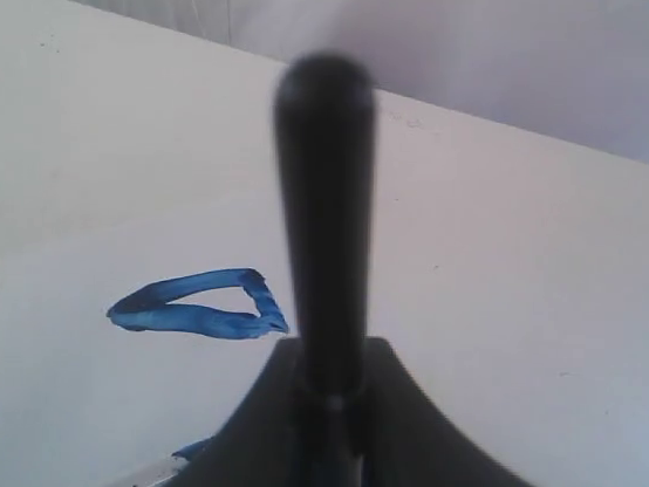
point column 566, row 460 distance from viewpoint = 414 mm.
more distant: point column 612, row 404 or point column 583, row 189 = Point column 583, row 189.
point column 375, row 411 / point column 583, row 189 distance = 540 mm.
camera range to point column 158, row 211 = 517 mm.
point column 120, row 148 z-depth = 558 mm.
point column 375, row 411 distance from lens = 90 mm.
estimated depth of point column 185, row 57 = 641 mm.
point-to-point distance point column 612, row 404–point column 185, row 57 = 533 mm.
